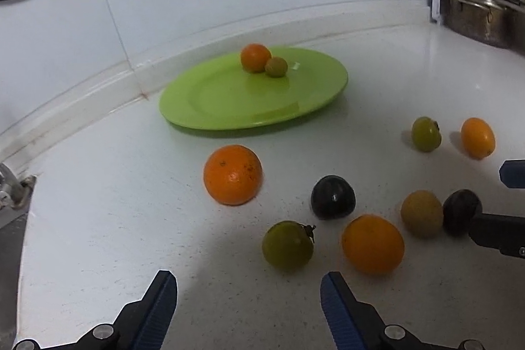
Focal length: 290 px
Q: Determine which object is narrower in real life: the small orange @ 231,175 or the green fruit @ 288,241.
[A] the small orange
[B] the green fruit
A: B
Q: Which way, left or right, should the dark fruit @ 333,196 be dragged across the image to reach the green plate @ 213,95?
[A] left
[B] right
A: A
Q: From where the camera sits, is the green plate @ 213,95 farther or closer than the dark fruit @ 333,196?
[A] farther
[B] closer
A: A
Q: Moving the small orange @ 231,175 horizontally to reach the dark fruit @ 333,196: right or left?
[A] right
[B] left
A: A
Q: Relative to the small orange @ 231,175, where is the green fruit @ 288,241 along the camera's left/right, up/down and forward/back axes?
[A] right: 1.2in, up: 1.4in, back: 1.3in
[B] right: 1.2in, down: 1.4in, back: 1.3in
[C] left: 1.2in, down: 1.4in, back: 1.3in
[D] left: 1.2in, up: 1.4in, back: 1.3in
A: B
